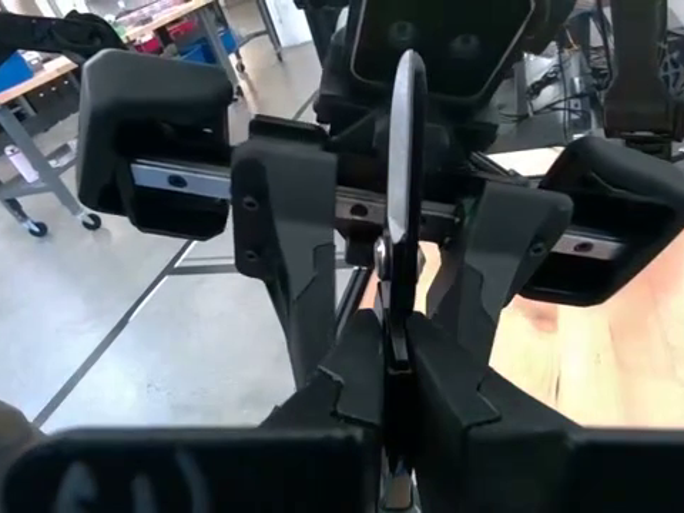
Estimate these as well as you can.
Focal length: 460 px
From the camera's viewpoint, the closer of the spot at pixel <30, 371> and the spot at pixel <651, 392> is the spot at pixel <651, 392>.
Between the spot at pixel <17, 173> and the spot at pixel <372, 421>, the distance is 407 centimeters.
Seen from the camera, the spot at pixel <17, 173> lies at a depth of 334 centimeters.
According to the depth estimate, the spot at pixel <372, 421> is 6 centimeters from the camera.
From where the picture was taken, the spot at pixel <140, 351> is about 206 centimeters away.
